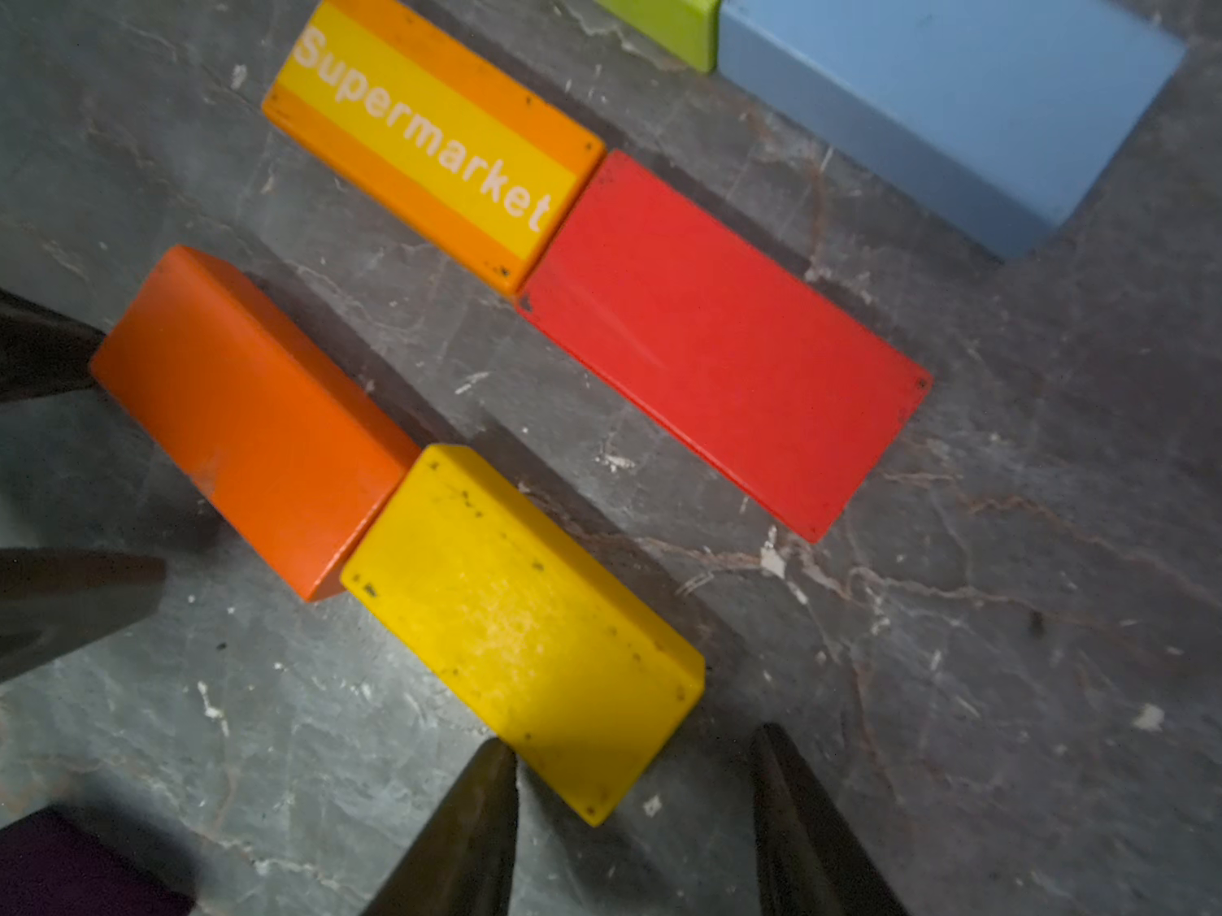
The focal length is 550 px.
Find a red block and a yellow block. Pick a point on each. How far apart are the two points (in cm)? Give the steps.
Red block: pixel (711, 336), depth ≈ 8.4 cm
Yellow block: pixel (538, 638), depth ≈ 9.0 cm
Offset in the image plane ≈ 5.3 cm
Depth offset = 9.0 - 8.4 = 0.6 cm
Distance = sqrt(offset in the image plane^2 + depth offset^2) = sqrt(5.3^2 + 0.6^2) = 5.3 cm
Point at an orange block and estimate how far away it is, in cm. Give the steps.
Pixel: (256, 414)
Edge pixels: (135, 298), (367, 529)
Size in pixels = sqrt((367 - 135)^2 + (529 - 298)^2) = 327 px
Actual size ≈ 5.9 cm
Depth = focal length * actual size / size in pixels = 550 * 5.9 / 327 = 9.9 cm
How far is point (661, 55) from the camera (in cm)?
10.0
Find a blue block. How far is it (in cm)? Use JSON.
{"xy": [982, 99], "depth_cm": 7.9}
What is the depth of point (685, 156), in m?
0.099
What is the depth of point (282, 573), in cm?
9.6
